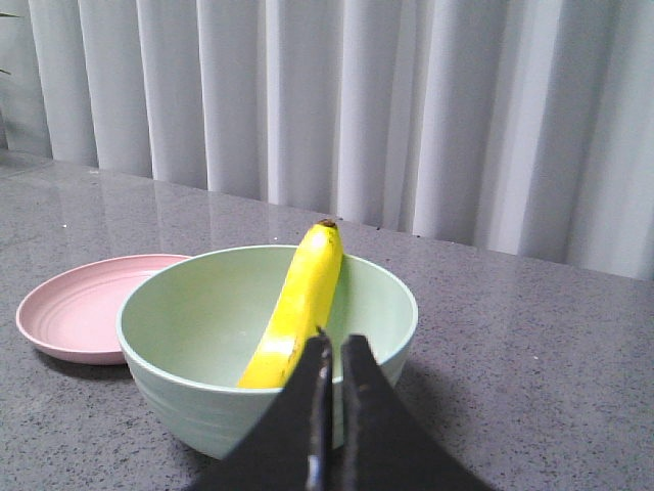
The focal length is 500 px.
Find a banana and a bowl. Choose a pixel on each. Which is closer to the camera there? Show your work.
Banana: at (300, 314), depth ≈ 35.4 cm
Bowl: at (191, 324), depth ≈ 39.3 cm
Comparison: 35.4 < 39.3
Answer: banana
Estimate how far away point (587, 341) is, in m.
0.477
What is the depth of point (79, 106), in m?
1.035
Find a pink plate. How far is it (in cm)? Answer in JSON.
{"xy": [66, 316], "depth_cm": 48.6}
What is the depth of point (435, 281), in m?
0.588
